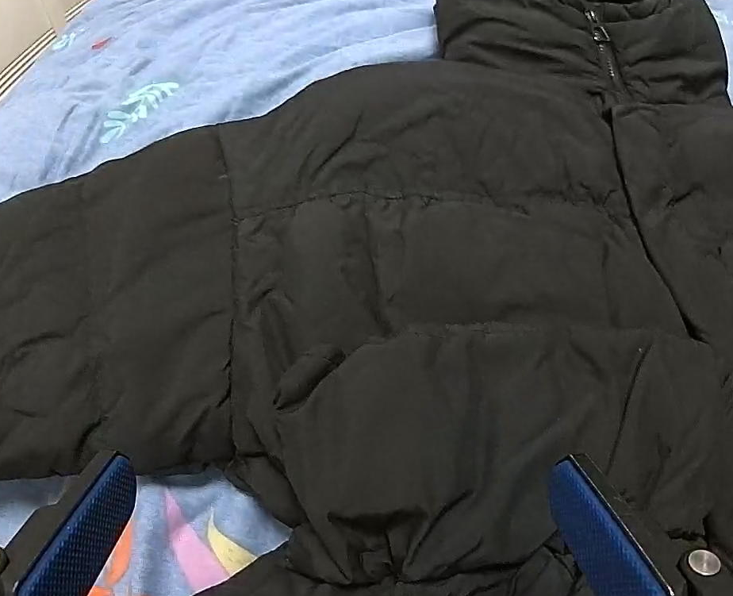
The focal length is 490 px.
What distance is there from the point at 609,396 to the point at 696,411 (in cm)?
4.4

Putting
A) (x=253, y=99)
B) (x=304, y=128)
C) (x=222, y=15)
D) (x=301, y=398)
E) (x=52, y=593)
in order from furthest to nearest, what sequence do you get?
(x=222, y=15)
(x=253, y=99)
(x=304, y=128)
(x=301, y=398)
(x=52, y=593)

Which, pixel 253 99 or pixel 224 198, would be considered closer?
pixel 224 198

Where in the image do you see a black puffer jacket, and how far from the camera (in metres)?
[411,248], 0.216 metres

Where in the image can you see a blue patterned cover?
(251,10)

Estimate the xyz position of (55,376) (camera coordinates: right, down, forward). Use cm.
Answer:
(-14.2, 3.5, 18.7)

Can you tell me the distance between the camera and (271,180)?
249 millimetres

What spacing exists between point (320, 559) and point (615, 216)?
22.8cm

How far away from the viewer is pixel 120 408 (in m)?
0.183

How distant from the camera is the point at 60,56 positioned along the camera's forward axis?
0.534 m

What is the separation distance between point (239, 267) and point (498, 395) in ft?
0.413

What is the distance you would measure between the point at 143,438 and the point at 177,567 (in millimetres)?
60

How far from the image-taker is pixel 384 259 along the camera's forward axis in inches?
8.40

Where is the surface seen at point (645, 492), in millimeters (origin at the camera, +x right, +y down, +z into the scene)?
(105, 71, 150)

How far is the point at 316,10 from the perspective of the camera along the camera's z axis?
0.482 m

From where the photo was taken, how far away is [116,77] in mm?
433

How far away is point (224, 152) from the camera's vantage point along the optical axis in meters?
0.272

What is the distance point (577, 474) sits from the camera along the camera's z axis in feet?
0.310

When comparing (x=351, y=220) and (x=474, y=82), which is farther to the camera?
(x=474, y=82)
